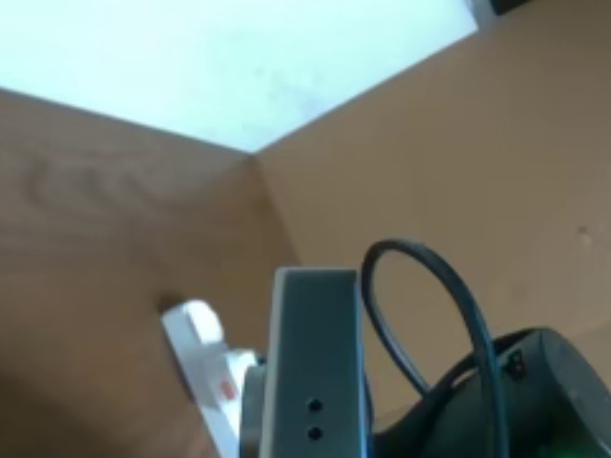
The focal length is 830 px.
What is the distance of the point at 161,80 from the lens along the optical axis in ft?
2.70

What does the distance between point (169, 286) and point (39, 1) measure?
11.81 inches

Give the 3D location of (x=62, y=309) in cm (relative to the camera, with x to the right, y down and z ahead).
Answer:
(-18.3, 6.1, 62.8)

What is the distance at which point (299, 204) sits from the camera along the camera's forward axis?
1178 mm

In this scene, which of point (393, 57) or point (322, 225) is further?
point (322, 225)

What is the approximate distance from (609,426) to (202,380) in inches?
20.24

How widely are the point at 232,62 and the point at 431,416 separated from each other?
2.074ft

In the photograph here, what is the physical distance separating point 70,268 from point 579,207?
2.155 feet

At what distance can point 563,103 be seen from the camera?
105.5 centimetres

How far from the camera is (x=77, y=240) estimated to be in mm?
691

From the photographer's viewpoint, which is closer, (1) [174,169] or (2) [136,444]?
(2) [136,444]

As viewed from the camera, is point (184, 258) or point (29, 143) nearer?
point (29, 143)

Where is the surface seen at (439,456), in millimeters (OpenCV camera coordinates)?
(45, 76, 271)

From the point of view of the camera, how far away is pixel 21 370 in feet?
1.81

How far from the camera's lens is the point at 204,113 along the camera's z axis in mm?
967

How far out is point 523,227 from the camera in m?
1.06

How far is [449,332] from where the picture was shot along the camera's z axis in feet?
3.58

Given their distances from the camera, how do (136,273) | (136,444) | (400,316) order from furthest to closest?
(400,316) > (136,273) > (136,444)

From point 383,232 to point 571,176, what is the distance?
0.841 ft

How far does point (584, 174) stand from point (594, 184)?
1.8cm

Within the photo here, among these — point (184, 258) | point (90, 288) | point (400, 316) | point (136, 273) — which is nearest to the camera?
point (90, 288)

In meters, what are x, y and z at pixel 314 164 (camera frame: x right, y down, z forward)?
(0.013, -0.090, 1.176)

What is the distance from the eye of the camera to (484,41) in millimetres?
1097
